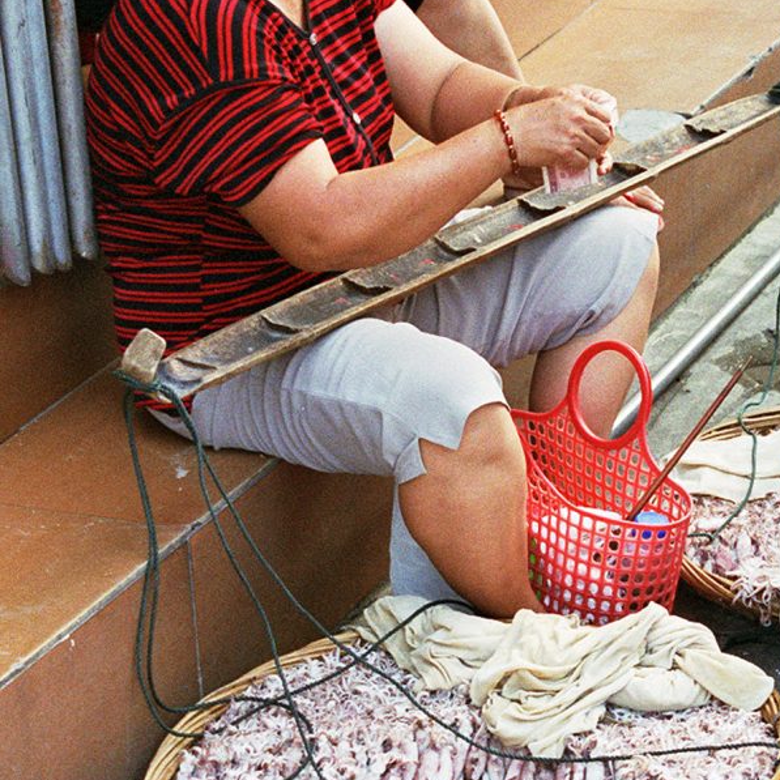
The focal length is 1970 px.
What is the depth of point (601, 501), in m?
2.727
